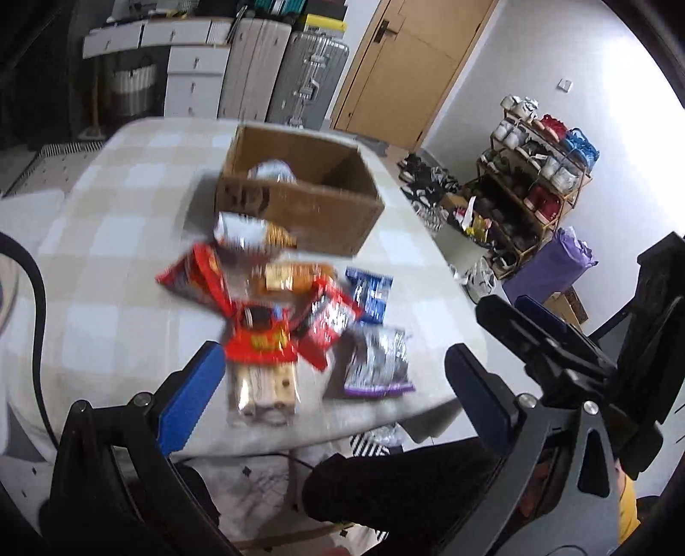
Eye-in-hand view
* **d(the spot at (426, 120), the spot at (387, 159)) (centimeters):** 87.1
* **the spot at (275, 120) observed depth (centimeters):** 153.0
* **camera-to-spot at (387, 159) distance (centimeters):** 218.4
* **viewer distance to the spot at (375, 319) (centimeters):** 34.7
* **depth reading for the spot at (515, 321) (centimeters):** 11.7
